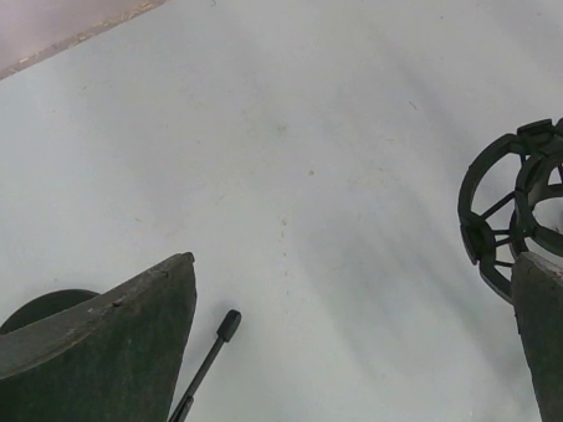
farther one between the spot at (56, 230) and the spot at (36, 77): the spot at (36, 77)
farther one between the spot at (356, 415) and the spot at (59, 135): the spot at (59, 135)
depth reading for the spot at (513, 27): 46 cm
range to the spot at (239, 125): 47 cm
